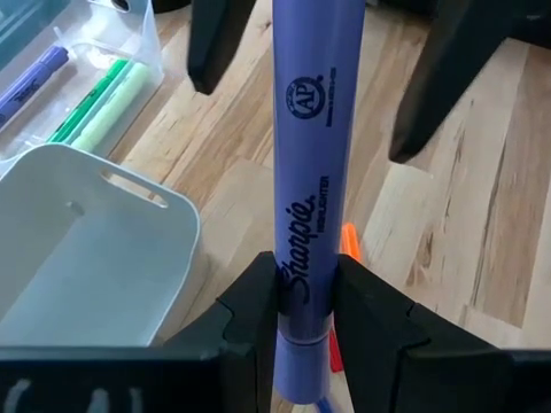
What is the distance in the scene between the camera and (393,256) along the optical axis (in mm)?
326

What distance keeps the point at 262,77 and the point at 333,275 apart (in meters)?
0.366

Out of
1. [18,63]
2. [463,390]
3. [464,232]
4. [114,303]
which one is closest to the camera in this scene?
[463,390]

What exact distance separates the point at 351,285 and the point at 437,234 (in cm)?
28.4

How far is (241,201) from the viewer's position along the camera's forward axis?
0.354m

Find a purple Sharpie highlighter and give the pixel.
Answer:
(310, 172)

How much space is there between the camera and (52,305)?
0.985 ft

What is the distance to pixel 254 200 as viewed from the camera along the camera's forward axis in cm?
35.5

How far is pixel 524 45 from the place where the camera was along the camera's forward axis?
453 mm

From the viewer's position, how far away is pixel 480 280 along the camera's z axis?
1.036 ft

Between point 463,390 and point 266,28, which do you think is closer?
point 463,390

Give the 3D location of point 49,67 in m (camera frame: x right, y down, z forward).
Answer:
(-0.242, -0.150, 0.396)

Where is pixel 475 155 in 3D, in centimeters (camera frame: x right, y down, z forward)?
(20.5, -5.2, 37.7)

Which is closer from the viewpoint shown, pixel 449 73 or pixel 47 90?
pixel 449 73

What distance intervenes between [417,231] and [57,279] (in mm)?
315

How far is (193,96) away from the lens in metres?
0.414

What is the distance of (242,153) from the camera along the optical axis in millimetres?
379

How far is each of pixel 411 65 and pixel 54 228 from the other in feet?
1.310
